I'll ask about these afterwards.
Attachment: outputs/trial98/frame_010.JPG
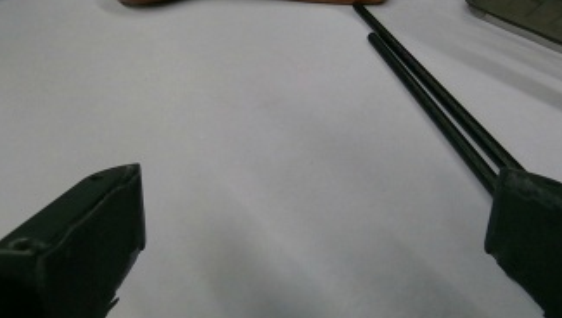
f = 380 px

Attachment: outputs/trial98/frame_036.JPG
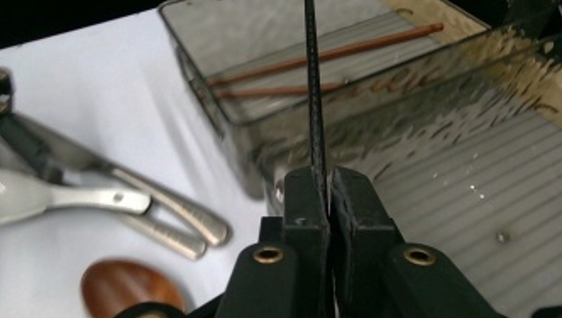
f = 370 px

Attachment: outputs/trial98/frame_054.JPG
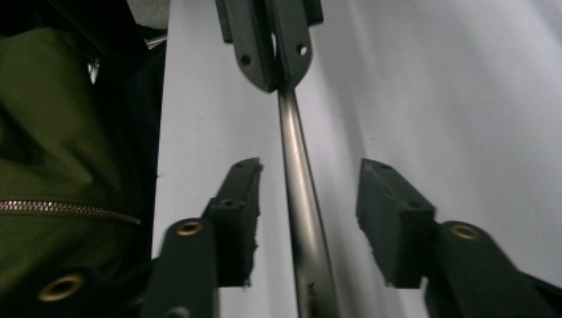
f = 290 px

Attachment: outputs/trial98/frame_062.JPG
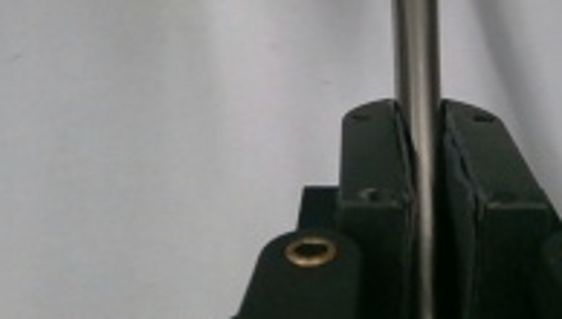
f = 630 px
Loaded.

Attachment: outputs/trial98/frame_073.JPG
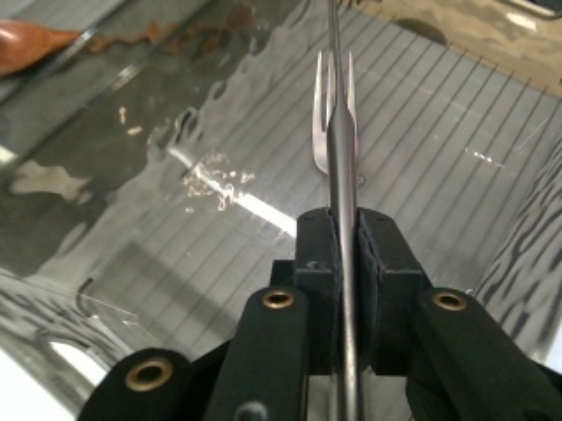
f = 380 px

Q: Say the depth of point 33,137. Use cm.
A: Roughly 14.6 cm from the viewpoint.
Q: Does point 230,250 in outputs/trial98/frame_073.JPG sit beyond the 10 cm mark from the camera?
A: Yes
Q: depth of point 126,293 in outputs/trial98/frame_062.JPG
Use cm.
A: It's 17.4 cm away.
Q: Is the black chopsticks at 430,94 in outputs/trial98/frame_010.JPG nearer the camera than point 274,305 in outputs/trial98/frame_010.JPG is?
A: No
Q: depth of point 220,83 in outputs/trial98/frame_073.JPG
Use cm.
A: I'd say 18.3 cm.
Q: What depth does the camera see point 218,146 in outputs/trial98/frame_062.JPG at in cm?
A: Estimated at 18.6 cm.
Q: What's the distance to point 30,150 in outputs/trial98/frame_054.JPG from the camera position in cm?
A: About 20.7 cm from the camera.
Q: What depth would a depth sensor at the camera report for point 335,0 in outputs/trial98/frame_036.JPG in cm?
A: 35.8 cm, roughly.
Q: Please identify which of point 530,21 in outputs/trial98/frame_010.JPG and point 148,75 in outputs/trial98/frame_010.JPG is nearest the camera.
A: It's point 530,21 in outputs/trial98/frame_010.JPG.
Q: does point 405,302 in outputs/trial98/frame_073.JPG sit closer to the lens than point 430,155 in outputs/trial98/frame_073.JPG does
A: Yes
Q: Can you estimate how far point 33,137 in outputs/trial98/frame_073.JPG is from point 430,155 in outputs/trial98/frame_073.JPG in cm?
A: 18.1 cm
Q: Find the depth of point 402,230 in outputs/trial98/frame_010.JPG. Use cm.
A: Around 12.6 cm.
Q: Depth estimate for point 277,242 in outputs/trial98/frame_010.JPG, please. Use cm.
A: It's 13.1 cm away.
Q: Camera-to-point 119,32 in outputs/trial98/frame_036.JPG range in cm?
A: Roughly 41.2 cm from the viewpoint.
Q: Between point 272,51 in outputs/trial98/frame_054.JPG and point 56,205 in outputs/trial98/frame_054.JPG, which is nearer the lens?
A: Point 272,51 in outputs/trial98/frame_054.JPG, I think.
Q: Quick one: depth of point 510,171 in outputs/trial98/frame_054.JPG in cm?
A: Maybe 13.1 cm.
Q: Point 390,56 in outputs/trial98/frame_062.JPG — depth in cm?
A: It's about 18.6 cm away.
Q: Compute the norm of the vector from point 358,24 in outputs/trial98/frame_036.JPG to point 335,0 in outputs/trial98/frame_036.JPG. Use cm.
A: My estimate is 4.2 cm.
